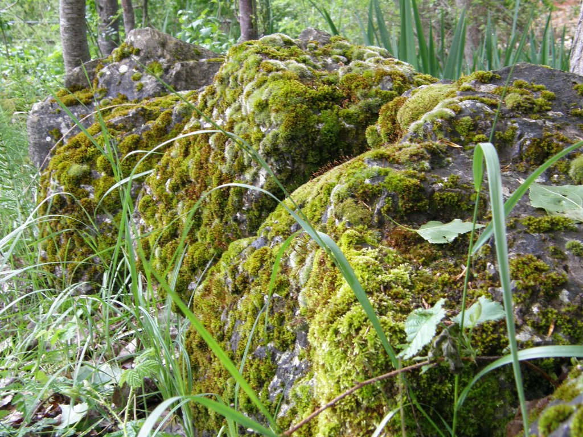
The distance from the camera to point (422, 287) is 29.4 inches.
The large rock seen at (271, 126) has a depth from the camera of 40.9 inches.
The estimated distance from the serrated leaf seen at (444, 231) to the large rock seen at (271, 126) is 15.2 inches.
The depth at point (413, 243) is 31.1 inches.
Looking through the camera, point (333, 143) is about 40.6 inches away.
The 3D distance between point (505, 81) and point (333, 143) comes to 11.2 inches.
